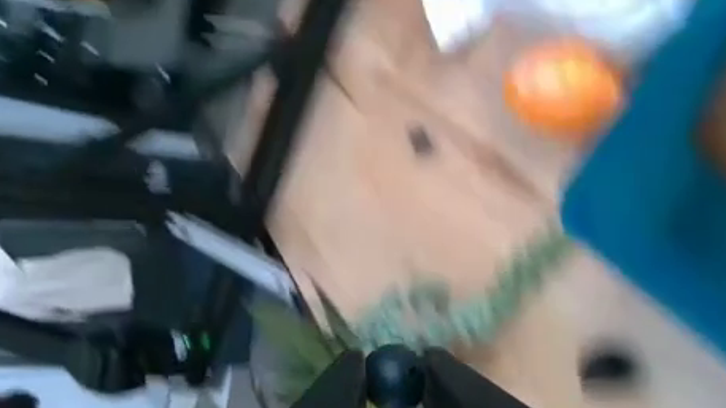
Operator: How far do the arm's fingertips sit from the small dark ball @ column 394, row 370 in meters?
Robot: 0.005 meters.
